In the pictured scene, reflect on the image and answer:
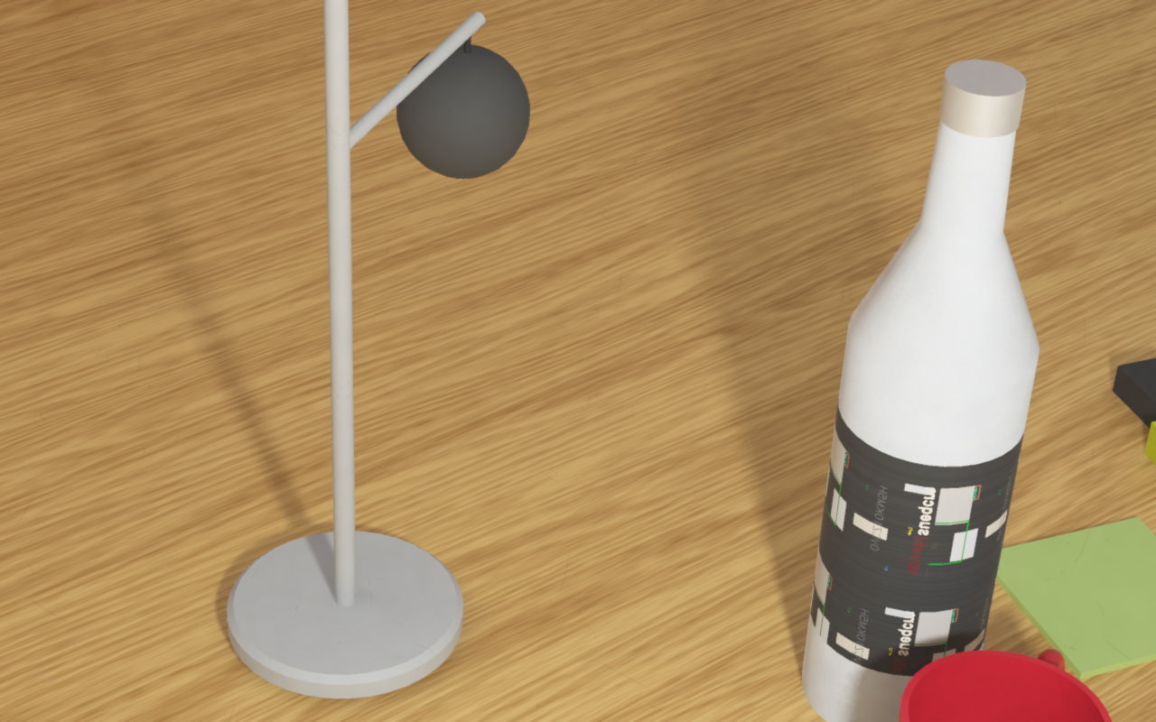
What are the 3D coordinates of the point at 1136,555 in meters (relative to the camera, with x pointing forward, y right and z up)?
(1.080, 0.268, -0.093)

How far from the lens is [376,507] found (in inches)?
42.94

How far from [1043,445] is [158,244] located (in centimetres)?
50.8

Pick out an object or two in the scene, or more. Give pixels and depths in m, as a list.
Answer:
- bottle (927, 424): 0.875 m
- ball (466, 115): 0.925 m

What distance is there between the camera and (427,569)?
3.383 ft

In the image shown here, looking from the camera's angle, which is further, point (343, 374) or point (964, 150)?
point (343, 374)

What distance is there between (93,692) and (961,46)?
0.827 m

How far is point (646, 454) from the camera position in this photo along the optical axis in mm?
1137

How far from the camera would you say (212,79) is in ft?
4.777

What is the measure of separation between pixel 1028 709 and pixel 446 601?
266mm

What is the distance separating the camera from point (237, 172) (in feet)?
4.451

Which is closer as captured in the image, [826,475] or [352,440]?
[352,440]

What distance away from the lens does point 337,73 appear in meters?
0.859

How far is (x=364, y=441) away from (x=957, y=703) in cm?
36.0

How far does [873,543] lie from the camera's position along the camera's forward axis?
3.003 ft

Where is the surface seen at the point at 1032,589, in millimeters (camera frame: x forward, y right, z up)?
(1055, 213, -107)

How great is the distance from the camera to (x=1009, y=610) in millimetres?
1047

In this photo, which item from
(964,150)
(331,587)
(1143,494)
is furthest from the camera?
(1143,494)
